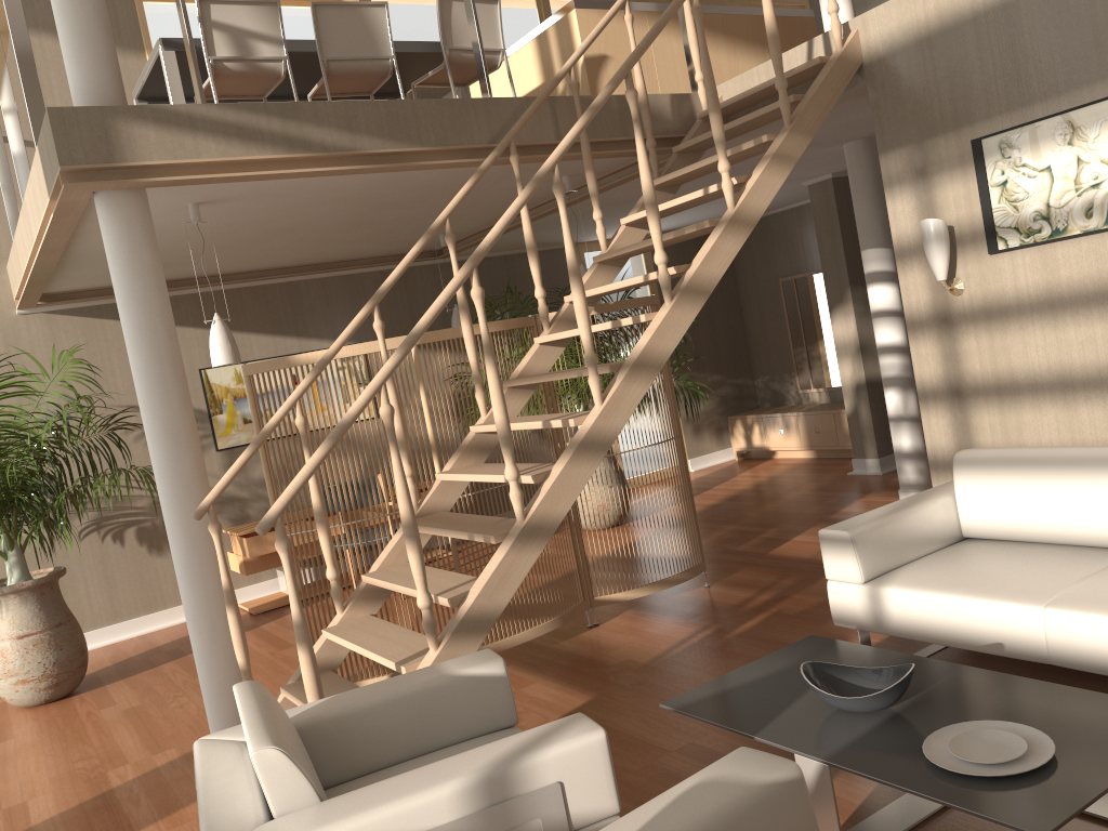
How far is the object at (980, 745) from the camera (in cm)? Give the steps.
Endpoints: (922, 748), (1055, 748)
Real size ~ 32.0 cm
Apparent size = 1055 - 922 = 133 px
Focal length ~ 960 px
Distance from the camera = focal length * real size / apparent size = 960 * 32.0 / 133 = 231.0 cm
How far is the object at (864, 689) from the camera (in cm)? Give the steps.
Endpoints: (802, 676), (911, 678)
Real size ~ 30.8 cm
Apparent size = sqrt((911 - 802)**2 + (678 - 676)**2) = 109 px
Distance from the camera = focal length * real size / apparent size = 960 * 30.8 / 109 = 271.3 cm
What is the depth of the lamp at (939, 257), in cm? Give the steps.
Endpoints: (931, 218), (951, 294)
Real size ~ 34.4 cm
Apparent size = sqrt((951 - 931)**2 + (294 - 218)**2) = 79 px
Distance from the camera = focal length * real size / apparent size = 960 * 34.4 / 79 = 418.0 cm
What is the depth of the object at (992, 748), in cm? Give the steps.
Endpoints: (947, 745), (1027, 745)
Real size ~ 19.3 cm
Apparent size = 1027 - 947 = 80 px
Distance from the camera = focal length * real size / apparent size = 960 * 19.3 / 80 = 231.6 cm
